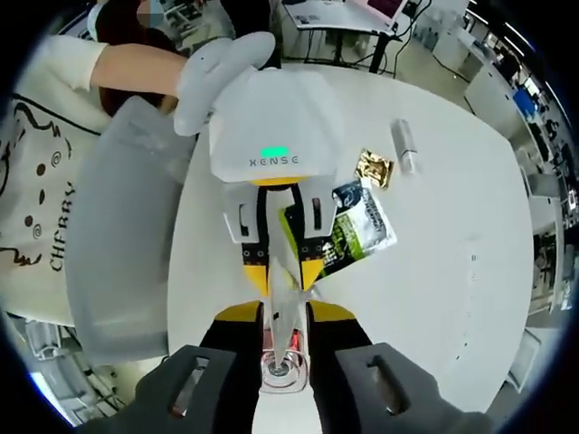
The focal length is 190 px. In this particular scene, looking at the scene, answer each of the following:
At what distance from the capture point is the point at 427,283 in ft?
0.822

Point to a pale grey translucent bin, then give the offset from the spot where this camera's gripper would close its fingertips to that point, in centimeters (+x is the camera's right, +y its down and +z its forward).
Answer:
[122, 235], offset (-28.6, -2.6, 10.7)

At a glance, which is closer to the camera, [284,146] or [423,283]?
[284,146]

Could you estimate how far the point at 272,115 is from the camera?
0.069 m

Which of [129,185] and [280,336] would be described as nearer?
[280,336]

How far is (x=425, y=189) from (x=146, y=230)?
20.83 inches

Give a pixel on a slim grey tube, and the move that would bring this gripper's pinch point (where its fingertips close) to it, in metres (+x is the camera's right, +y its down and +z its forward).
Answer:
[404, 146], offset (0.210, -0.188, 0.161)

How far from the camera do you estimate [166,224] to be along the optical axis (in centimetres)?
32.6

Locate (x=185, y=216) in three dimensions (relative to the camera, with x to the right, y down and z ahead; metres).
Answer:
(-0.171, -0.002, 0.297)

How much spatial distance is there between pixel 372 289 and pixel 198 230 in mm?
290

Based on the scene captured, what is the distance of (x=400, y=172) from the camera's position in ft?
0.986

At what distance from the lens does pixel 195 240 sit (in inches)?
11.29

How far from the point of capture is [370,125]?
0.328m

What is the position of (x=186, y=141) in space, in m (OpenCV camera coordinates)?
(-0.211, -0.163, 0.346)

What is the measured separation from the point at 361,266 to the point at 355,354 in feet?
0.761

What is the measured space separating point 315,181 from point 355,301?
0.205m

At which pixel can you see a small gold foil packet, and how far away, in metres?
[373, 169], 0.302 metres

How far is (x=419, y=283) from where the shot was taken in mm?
252

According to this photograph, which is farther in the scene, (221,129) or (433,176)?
(433,176)

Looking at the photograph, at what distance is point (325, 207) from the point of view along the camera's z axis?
152mm
